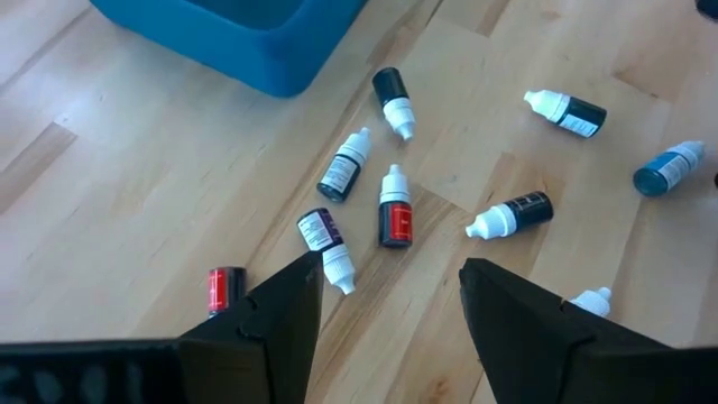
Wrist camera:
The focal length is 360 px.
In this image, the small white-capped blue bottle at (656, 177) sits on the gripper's right.
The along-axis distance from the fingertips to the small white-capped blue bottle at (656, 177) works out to 0.11 metres.
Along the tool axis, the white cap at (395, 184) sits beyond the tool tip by 0.11 metres.
